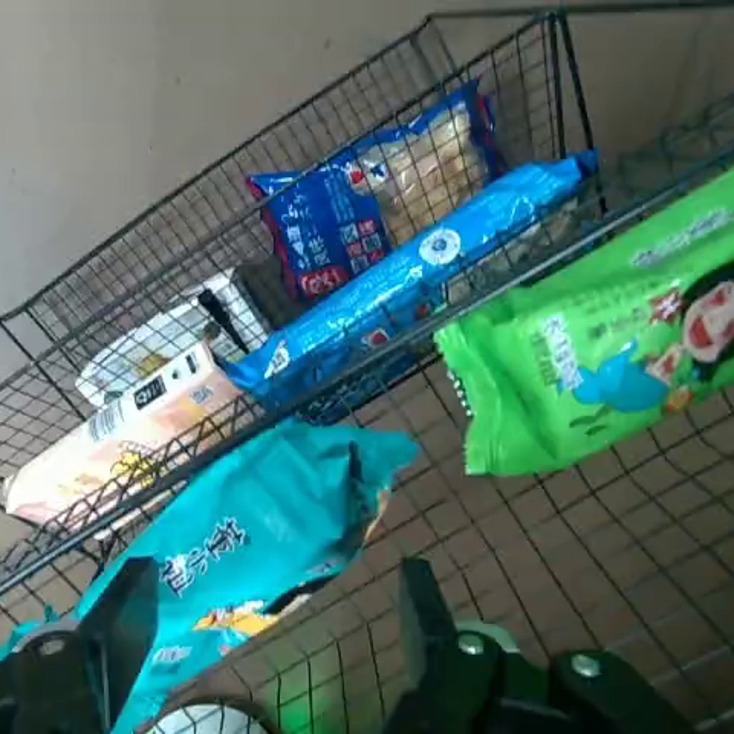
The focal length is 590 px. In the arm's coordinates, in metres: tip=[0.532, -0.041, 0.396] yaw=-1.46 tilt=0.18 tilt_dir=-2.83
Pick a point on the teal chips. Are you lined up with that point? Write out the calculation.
Teal chips: at (257, 526)
Spot straight below the gripper: (281, 576)
Gap right in the image ≈ -0.005 m
Gap up in the image ≈ 0.017 m
Image right, in the arm's axes = (cos(yaw), sin(yaw)) = (cos(-1.46), sin(-1.46)) = (0.111, -0.994)
Image up, in the arm's axes = (-sin(yaw), cos(yaw)) = (0.994, 0.111)
Move = gap right × image right + gap up × image up = -0.005 × (0.111, -0.994) + 0.017 × (0.994, 0.111) = (0.016, 0.007) m
New position = tip + move = (0.532, -0.041) + (0.016, 0.007) = (0.548, -0.034) m
Distance to move = √(0.016² + 0.007²) = 0.017 m
Lined up (within 0.02 m)? 0.017 < 0.02, so yes
